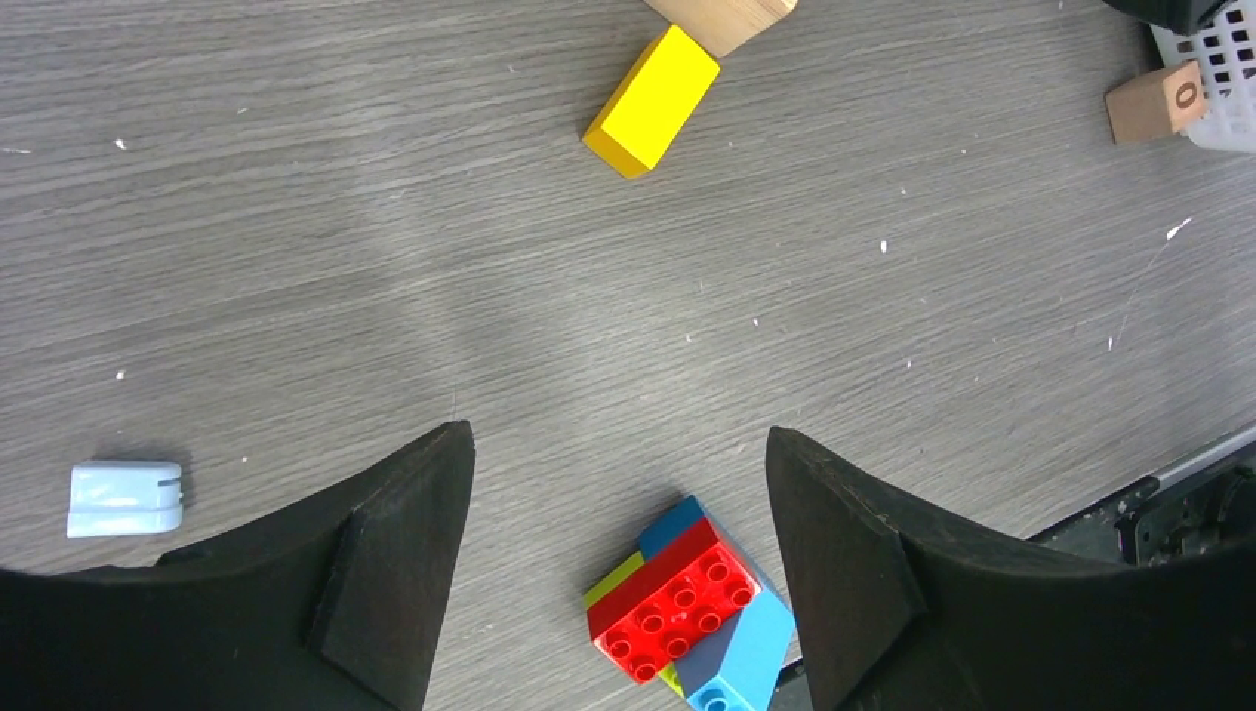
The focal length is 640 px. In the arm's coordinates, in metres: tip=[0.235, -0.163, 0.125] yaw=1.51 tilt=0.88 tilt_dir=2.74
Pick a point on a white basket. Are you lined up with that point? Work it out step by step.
White basket: at (1222, 45)
Going straight down, the gripper lands at: (513, 387)
Offset right in the image ≈ 0.363 m
Offset up in the image ≈ 0.168 m
Image right, in the arm's axes = (cos(yaw), sin(yaw)) = (cos(1.51), sin(1.51)) = (0.061, 0.998)
Image up, in the arm's axes = (-sin(yaw), cos(yaw)) = (-0.998, 0.061)
Move = offset right × image right + offset up × image up = 0.363 × (0.061, 0.998) + 0.168 × (-0.998, 0.061) = (-0.146, 0.373) m
New position = tip + move = (0.235, -0.163) + (-0.146, 0.373) = (0.089, 0.210) m
Distance to move = √((-0.146)² + 0.373²) = 0.401 m
Lined up (within 0.02 m)? 0.401 ≥ 0.02, so no
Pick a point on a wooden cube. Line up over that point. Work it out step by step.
Wooden cube: at (1157, 102)
Going straight down, the gripper lands at: (513, 387)
Offset right in the image ≈ 0.340 m
Offset up in the image ≈ 0.141 m
Image right, in the arm's axes = (cos(yaw), sin(yaw)) = (cos(1.51), sin(1.51)) = (0.061, 0.998)
Image up, in the arm's axes = (-sin(yaw), cos(yaw)) = (-0.998, 0.061)
Move = offset right × image right + offset up × image up = 0.340 × (0.061, 0.998) + 0.141 × (-0.998, 0.061) = (-0.120, 0.348) m
New position = tip + move = (0.235, -0.163) + (-0.120, 0.348) = (0.115, 0.185) m
Distance to move = √((-0.120)² + 0.348²) = 0.368 m
Lined up to begin with (within 0.02 m)? 0.368 ≥ 0.02, so no
